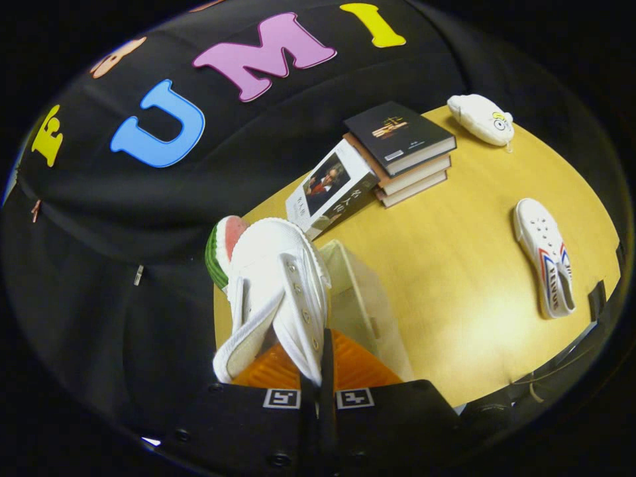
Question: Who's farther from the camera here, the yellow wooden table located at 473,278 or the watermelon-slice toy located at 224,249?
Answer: the watermelon-slice toy

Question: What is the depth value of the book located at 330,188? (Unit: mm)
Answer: ~460 mm

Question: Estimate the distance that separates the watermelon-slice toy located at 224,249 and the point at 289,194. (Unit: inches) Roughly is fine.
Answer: ~12 in

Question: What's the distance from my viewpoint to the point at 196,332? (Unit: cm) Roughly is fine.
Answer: ~79 cm

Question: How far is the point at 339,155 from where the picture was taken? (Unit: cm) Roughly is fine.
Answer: ~48 cm

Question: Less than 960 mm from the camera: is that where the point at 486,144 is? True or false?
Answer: true

